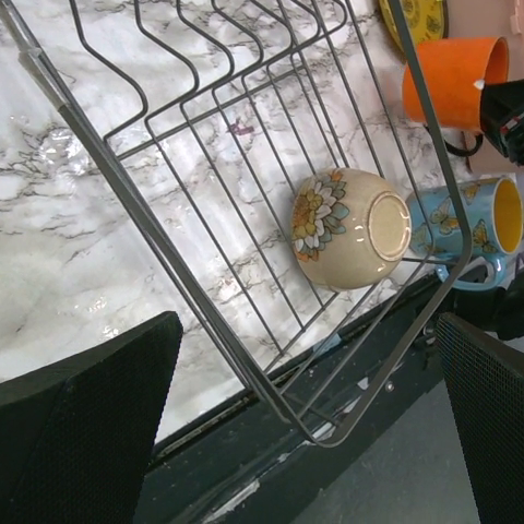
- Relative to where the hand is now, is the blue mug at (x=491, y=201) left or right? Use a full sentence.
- Relative to my fingers, the blue mug at (x=491, y=201) is on my right.
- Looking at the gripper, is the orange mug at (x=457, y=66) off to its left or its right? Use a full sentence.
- The orange mug at (x=457, y=66) lies to the gripper's right.
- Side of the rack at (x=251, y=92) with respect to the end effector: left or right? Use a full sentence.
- For alignment with the rack at (x=251, y=92), the direction of travel is left.
